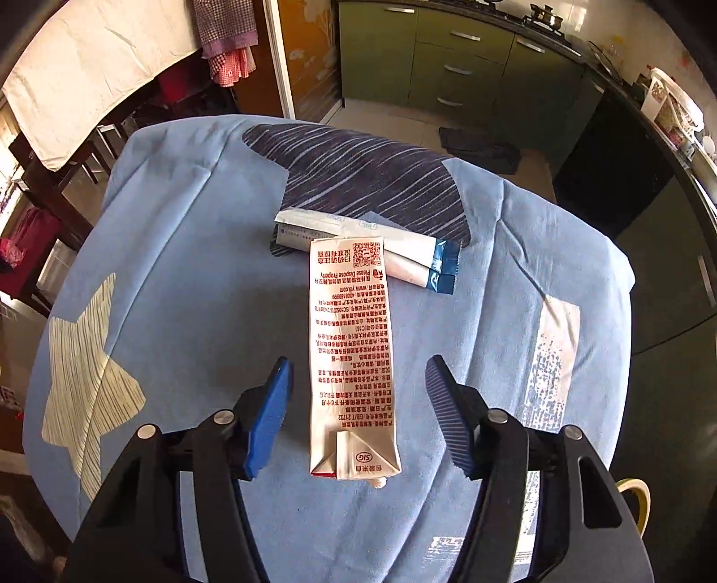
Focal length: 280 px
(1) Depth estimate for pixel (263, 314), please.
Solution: 17.6 cm
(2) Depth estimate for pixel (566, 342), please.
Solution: 15.8 cm
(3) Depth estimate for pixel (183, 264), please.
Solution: 19.2 cm
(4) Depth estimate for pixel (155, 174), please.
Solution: 23.8 cm
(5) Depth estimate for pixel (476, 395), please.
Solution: 8.5 cm
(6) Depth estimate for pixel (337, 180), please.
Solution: 20.9 cm
